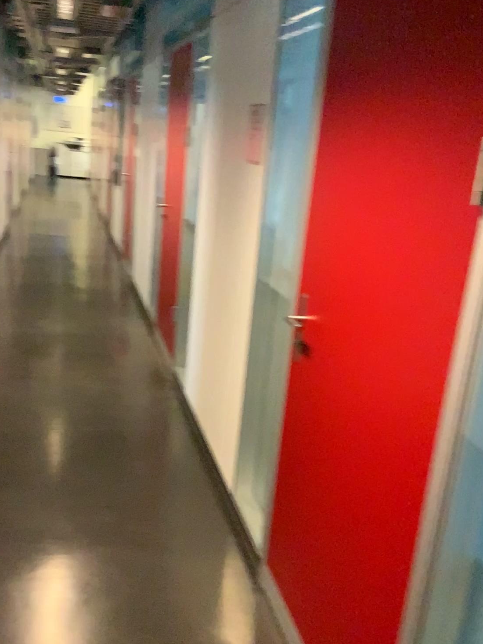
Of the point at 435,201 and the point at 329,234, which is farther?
the point at 329,234

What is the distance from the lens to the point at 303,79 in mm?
2461

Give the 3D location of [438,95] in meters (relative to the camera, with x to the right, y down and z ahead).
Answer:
(0.41, -0.48, 1.51)

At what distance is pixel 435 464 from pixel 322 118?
950mm

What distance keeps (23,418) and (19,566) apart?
138 cm

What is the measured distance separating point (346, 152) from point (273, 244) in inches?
31.0

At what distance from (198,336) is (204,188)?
71 centimetres

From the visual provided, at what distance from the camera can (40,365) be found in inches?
182

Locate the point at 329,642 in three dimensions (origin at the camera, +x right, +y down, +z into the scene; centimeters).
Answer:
(26, 93, 200)

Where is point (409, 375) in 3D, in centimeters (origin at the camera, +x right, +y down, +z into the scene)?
(37, 12, 155)

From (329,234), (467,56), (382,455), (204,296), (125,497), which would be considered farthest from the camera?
(204,296)

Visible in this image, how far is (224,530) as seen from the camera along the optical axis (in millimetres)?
2904

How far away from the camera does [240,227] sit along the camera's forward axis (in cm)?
312

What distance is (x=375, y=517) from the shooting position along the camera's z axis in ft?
5.61

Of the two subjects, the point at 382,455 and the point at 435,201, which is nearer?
the point at 435,201

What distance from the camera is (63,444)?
11.6 feet

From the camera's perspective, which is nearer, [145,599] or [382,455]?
[382,455]

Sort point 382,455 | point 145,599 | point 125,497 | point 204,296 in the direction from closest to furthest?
point 382,455 → point 145,599 → point 125,497 → point 204,296

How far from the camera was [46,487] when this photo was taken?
10.2ft

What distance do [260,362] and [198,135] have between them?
4.59ft

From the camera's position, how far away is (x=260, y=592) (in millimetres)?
2486

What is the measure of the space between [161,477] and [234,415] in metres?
0.46

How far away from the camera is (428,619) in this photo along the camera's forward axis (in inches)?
59.2
